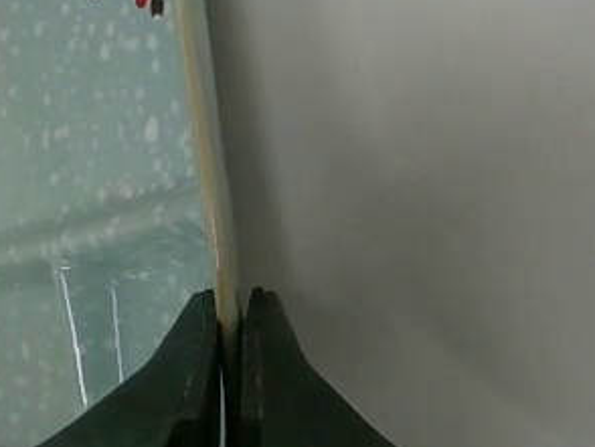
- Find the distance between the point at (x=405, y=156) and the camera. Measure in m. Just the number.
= 0.14
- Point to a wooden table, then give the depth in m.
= not in view
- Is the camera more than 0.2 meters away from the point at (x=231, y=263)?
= no
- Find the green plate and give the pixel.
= (x=23, y=122)
